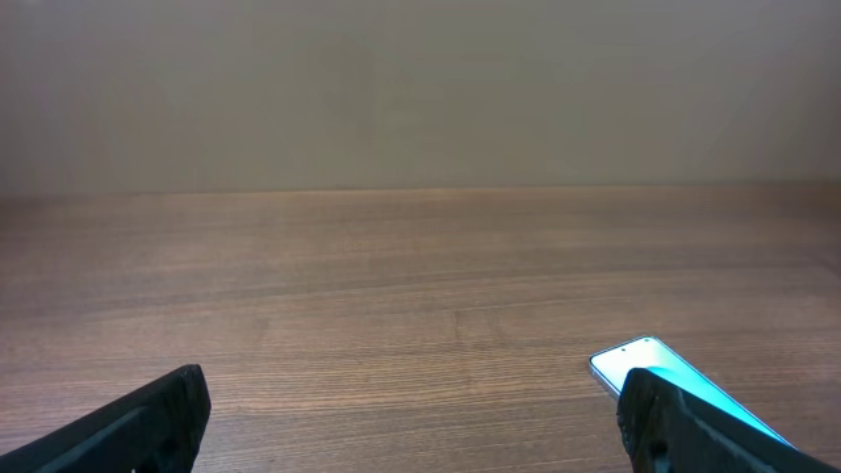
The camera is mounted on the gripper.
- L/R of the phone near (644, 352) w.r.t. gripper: Right.
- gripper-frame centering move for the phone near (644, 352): Right by 0.18 meters, down by 0.15 meters.
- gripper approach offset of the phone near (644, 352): 0.19 meters.
